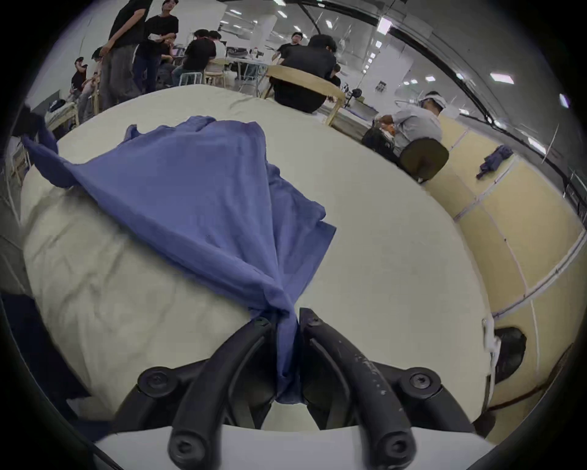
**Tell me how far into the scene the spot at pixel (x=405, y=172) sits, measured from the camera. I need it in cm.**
Approx. 119.1 cm

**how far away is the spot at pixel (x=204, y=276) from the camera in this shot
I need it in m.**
Approx. 0.149 m

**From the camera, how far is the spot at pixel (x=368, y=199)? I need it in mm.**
Approx. 408 mm

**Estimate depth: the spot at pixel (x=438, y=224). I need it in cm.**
Approx. 57.4 cm

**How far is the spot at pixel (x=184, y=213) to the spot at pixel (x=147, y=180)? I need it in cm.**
Approx. 8.8 cm

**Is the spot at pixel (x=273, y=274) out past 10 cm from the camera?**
Yes

